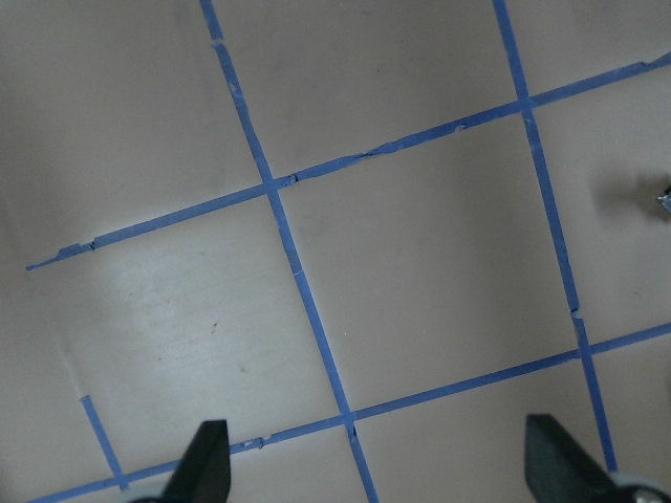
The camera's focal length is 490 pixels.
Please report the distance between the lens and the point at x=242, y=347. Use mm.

Roughly 476mm.

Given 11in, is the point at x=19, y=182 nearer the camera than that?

No.

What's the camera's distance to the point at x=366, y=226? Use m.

Roughly 0.452m.

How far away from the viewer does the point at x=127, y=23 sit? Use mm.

Roughly 427mm.

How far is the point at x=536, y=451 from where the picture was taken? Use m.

Roughly 0.136m.

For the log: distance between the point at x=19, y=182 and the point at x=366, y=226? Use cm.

Roughly 32.6cm.

